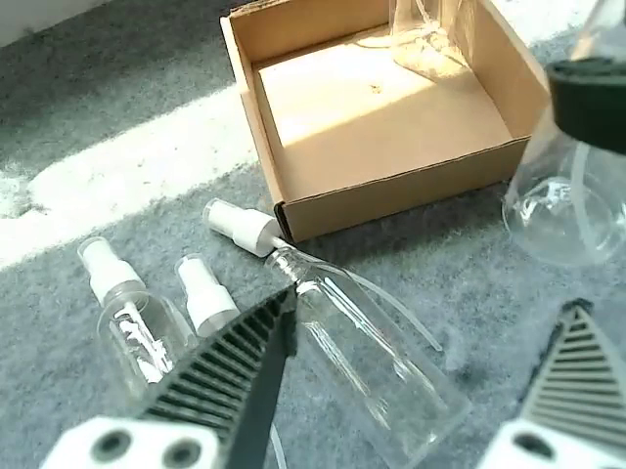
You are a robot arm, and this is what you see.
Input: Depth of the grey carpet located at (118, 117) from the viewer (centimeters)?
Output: 31.2 cm
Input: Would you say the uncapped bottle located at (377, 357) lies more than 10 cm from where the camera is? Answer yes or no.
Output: Yes
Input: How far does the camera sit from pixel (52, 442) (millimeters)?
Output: 216 mm
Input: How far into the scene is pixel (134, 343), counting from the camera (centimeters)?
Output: 23.3 cm
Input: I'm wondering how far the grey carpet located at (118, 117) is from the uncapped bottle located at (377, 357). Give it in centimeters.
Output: 24.0 cm
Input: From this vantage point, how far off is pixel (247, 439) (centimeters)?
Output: 8.8 cm
